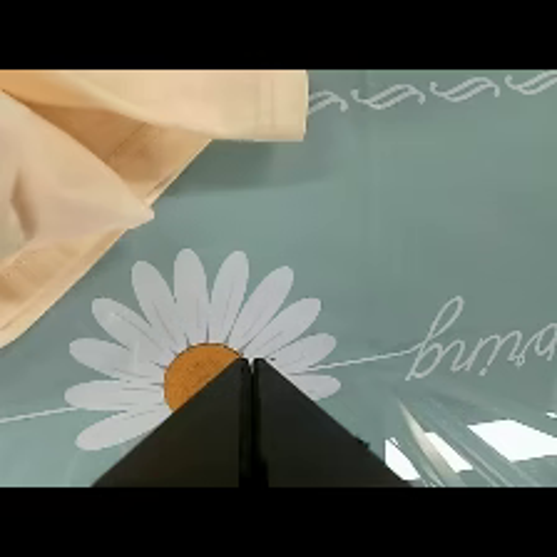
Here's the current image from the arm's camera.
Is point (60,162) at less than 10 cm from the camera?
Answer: nope
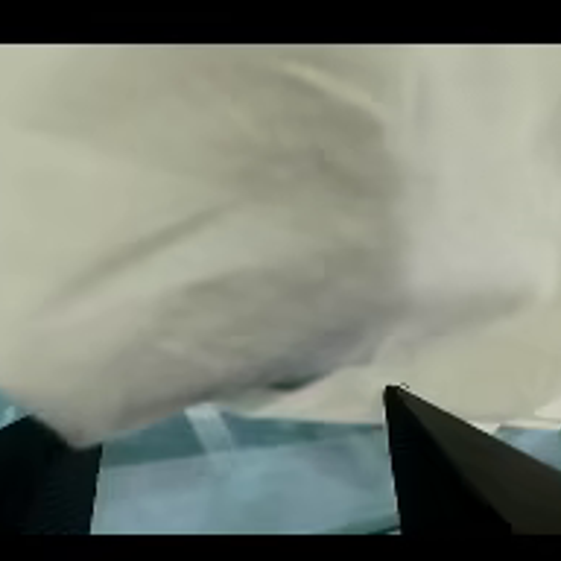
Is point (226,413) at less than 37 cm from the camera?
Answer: yep
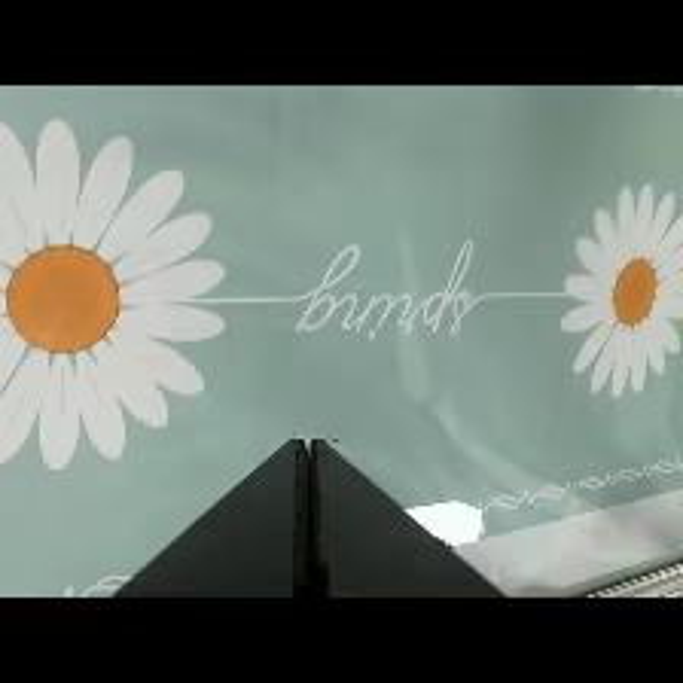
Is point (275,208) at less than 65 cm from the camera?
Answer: yep
